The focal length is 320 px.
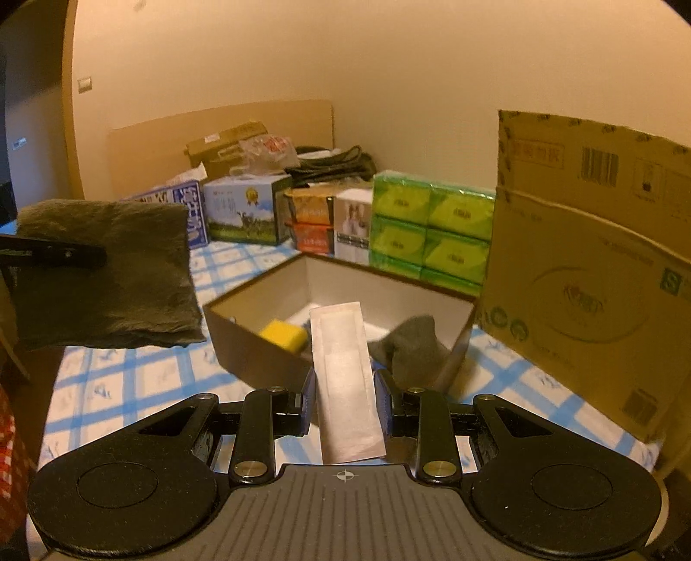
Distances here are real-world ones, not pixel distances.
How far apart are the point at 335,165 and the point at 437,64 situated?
0.679m

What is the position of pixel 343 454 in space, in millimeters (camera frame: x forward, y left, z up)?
(125, 1, -66)

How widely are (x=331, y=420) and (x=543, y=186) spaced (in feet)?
1.421

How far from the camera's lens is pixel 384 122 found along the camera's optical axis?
141.5 cm

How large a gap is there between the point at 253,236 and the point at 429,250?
0.592 metres

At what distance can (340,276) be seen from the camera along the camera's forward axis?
595 mm

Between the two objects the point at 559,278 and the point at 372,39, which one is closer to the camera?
the point at 559,278

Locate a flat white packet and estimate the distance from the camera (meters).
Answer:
(345, 388), 0.141 meters

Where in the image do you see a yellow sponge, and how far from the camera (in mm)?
[283,334], 505 mm

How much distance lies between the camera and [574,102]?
0.638 metres

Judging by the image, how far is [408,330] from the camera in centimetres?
39.8

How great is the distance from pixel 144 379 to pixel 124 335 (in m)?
0.277

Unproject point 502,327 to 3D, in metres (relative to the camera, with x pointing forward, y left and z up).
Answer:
(0.533, -0.284, -0.052)

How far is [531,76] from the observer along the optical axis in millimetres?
723

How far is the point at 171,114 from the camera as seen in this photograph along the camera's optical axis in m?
1.353

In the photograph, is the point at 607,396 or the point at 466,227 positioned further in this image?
the point at 466,227

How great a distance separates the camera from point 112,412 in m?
0.395

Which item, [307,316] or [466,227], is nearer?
[466,227]

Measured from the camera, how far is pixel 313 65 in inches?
62.27

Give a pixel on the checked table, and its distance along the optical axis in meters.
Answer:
(129,388), 0.447 meters
